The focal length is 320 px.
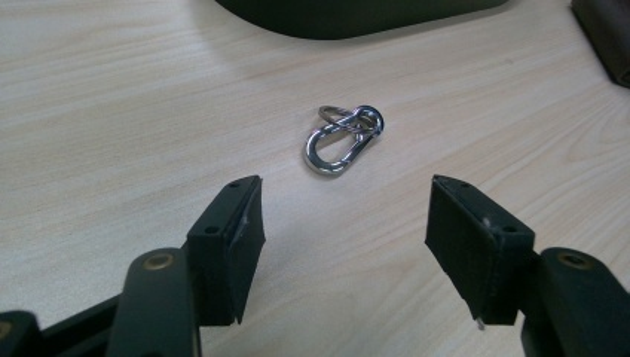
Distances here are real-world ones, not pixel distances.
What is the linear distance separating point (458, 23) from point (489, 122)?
9.0 centimetres

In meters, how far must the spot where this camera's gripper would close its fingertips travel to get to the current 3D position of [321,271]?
0.040

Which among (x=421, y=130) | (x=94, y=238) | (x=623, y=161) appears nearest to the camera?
(x=94, y=238)

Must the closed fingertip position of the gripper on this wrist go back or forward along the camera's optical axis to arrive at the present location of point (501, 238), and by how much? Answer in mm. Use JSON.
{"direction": "back", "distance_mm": 45}

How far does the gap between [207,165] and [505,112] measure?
18.8cm

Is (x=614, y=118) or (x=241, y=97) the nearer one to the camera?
(x=241, y=97)

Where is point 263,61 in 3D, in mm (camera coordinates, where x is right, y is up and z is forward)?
(-29, 65, 178)

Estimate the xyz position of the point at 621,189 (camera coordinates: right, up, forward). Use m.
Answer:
(0.195, -0.007, 0.204)

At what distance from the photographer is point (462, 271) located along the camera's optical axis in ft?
0.269

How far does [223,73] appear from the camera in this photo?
0.553 feet

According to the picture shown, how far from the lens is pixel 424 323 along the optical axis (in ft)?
0.452

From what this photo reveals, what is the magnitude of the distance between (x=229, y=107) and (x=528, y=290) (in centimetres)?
14.1

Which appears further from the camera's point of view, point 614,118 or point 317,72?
point 614,118

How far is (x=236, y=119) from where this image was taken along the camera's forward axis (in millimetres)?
159

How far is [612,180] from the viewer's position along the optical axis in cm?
20.5

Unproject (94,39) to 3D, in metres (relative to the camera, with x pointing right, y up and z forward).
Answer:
(-0.110, 0.069, 0.159)

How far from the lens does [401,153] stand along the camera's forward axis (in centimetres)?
17.4

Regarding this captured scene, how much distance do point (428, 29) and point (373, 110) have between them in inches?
3.97

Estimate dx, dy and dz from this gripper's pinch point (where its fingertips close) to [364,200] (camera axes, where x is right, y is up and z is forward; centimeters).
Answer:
(1.4, -0.3, 4.3)

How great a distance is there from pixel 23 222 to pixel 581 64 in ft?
1.202

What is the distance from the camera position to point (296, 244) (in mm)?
139

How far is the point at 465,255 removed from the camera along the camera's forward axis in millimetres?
80

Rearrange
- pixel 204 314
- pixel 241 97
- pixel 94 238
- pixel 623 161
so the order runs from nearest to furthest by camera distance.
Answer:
1. pixel 204 314
2. pixel 94 238
3. pixel 241 97
4. pixel 623 161

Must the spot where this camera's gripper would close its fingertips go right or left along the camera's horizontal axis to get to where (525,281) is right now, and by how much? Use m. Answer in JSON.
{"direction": "right", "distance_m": 0.036}

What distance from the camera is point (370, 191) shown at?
6.28 inches

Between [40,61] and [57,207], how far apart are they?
0.074 meters
